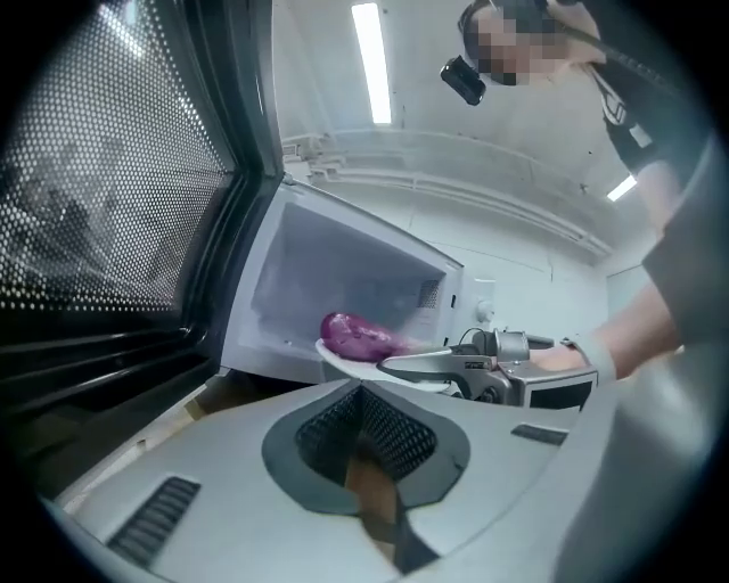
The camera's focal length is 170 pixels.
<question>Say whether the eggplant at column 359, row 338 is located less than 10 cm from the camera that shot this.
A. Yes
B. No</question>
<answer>B.</answer>
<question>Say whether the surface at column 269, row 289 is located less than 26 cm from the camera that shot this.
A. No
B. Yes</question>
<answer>A.</answer>
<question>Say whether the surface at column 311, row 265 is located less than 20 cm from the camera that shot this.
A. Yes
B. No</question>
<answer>B.</answer>
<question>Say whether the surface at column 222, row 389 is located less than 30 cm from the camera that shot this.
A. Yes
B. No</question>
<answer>A.</answer>
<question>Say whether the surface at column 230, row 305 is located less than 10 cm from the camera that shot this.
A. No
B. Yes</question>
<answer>A.</answer>
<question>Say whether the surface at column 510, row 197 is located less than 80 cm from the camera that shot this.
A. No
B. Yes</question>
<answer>A.</answer>
